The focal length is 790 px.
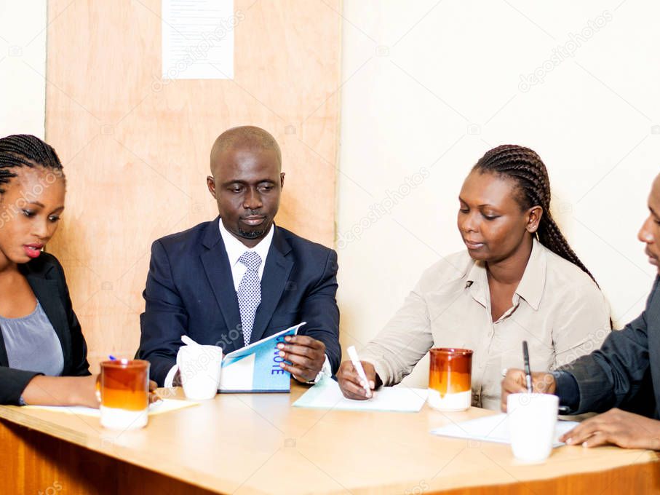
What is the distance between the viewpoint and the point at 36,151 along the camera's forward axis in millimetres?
2286

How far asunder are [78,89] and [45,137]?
240 millimetres

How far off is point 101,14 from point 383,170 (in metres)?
1.34

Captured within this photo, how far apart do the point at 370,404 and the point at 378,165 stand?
1.71 m

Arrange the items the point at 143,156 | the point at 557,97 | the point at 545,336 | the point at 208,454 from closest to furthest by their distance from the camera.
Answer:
1. the point at 208,454
2. the point at 545,336
3. the point at 557,97
4. the point at 143,156

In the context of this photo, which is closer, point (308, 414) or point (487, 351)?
point (308, 414)

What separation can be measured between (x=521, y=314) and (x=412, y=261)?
1.11 meters

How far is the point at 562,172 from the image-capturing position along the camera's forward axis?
2.76 m

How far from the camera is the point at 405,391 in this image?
7.06ft

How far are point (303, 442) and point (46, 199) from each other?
1108 mm

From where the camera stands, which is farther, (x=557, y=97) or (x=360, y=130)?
(x=360, y=130)

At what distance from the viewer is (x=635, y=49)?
2574 millimetres

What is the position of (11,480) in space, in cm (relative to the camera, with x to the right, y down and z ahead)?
(-76, 56, 190)

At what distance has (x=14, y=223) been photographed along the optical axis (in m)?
2.19

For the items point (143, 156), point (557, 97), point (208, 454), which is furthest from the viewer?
point (143, 156)

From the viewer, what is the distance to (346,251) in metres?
3.63

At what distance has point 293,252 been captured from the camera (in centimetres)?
270

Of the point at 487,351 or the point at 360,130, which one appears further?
the point at 360,130

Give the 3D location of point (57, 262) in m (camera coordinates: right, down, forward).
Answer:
(-0.85, 0.05, 2.50)

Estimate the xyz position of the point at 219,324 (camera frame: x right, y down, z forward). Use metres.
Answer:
(-0.36, 0.25, 2.56)

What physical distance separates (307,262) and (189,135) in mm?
982

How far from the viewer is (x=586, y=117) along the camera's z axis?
270 cm

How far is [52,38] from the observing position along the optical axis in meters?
3.22
